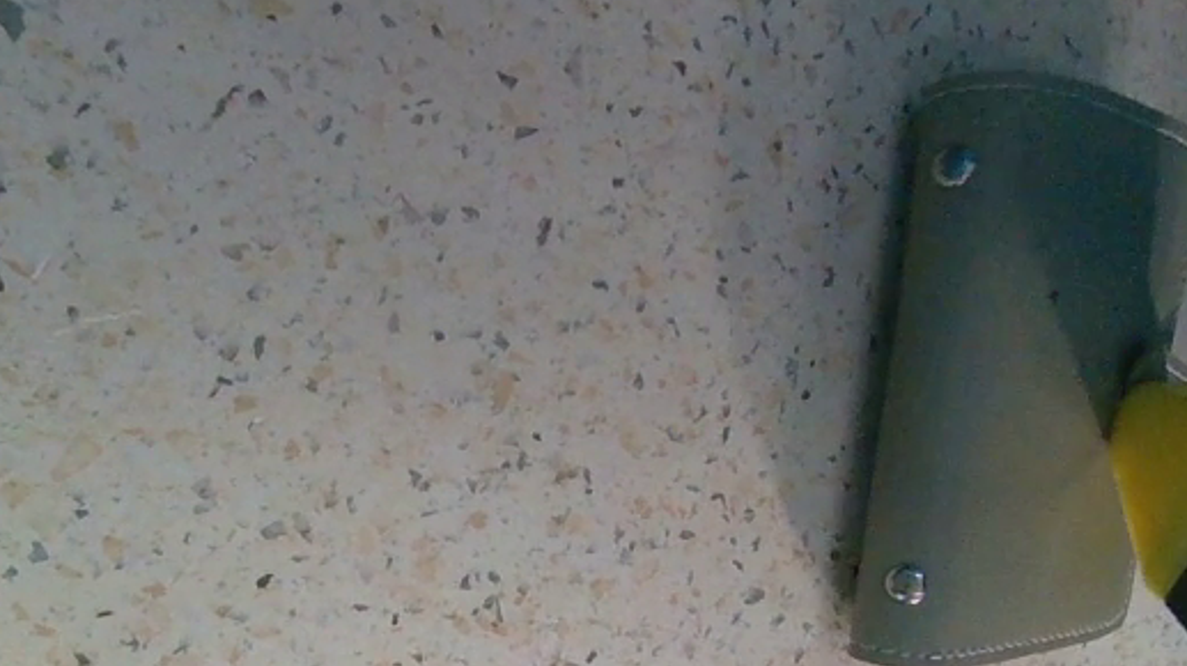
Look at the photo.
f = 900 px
Find the distance between the grey card holder located at (1059, 194) and the camera.
Options: 15.6 cm | 26.8 cm
Answer: 15.6 cm
